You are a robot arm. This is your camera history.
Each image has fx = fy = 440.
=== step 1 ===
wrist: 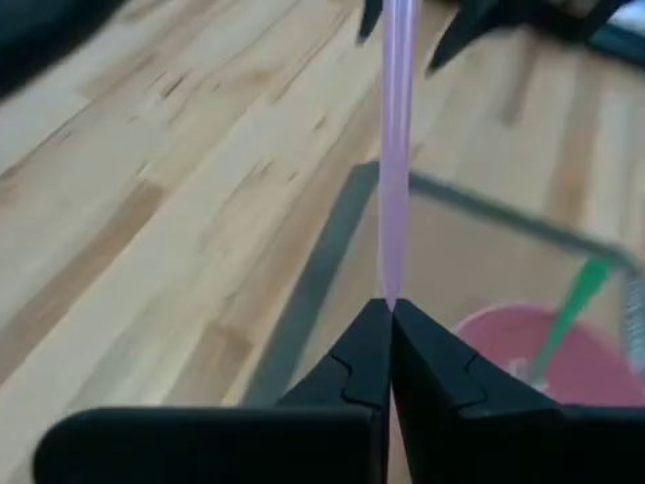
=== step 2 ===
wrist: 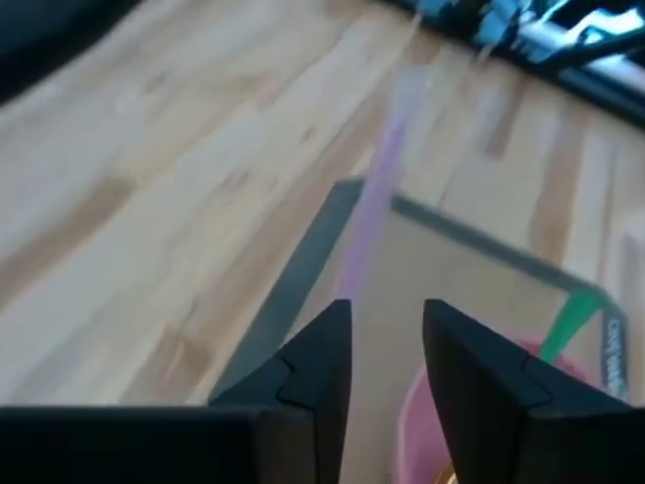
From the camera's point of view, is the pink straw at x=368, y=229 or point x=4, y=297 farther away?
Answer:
the pink straw at x=368, y=229
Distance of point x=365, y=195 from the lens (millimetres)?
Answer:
approximately 417 millimetres
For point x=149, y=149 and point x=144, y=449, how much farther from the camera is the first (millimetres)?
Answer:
approximately 358 millimetres
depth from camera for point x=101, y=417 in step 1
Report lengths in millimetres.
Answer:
approximately 36 millimetres
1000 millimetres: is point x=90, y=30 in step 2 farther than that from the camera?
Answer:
no
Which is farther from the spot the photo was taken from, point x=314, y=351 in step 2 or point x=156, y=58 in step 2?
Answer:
point x=156, y=58 in step 2
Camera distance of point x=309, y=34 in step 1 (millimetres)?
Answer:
approximately 547 millimetres
